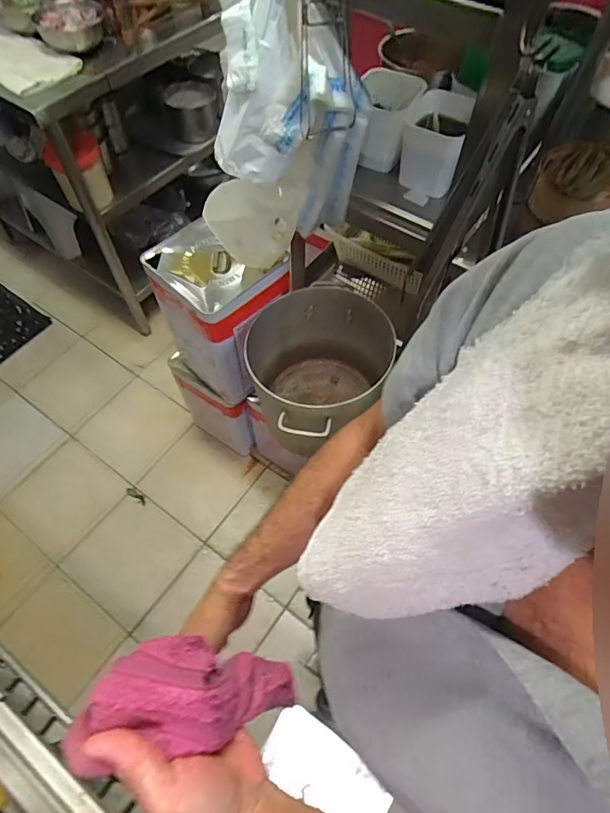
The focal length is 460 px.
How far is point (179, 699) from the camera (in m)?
0.322
